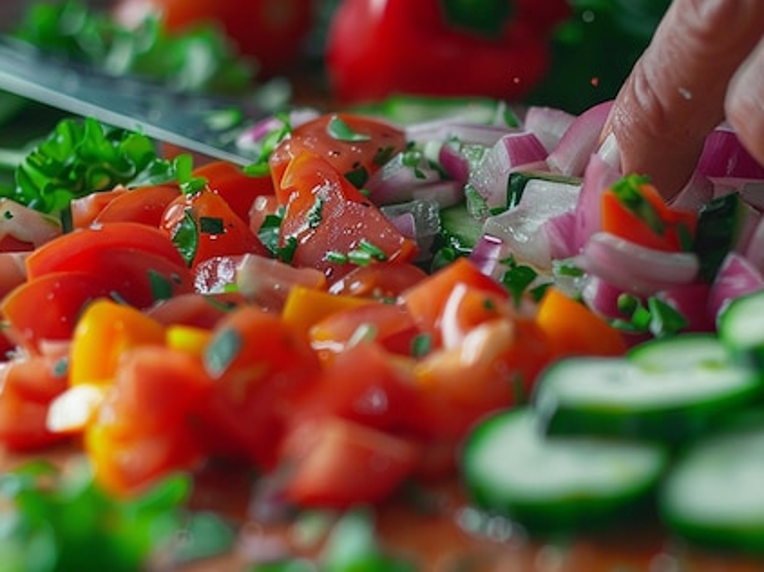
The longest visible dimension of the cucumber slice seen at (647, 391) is 0.04 m.
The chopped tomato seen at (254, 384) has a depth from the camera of 0.36 m.
